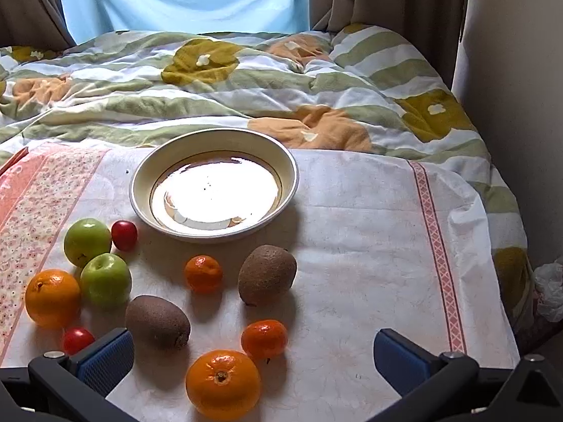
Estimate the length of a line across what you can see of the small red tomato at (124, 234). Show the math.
Real span ≈ 3.5 cm
Endpoints: (124, 220), (124, 251)
Span in pixels = 251 - 220 = 31 px
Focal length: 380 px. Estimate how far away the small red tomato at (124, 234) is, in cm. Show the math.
Depth = focal length × real span / span in pixels = 380 × 3.5 / 31 = 42.9 cm
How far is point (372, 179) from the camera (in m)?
0.477
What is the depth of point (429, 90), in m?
0.942
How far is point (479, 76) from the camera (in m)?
1.072
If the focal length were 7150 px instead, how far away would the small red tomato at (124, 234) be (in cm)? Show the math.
Depth = focal length × real span / span in pixels = 7150 × 3.5 / 31 = 807.3 cm
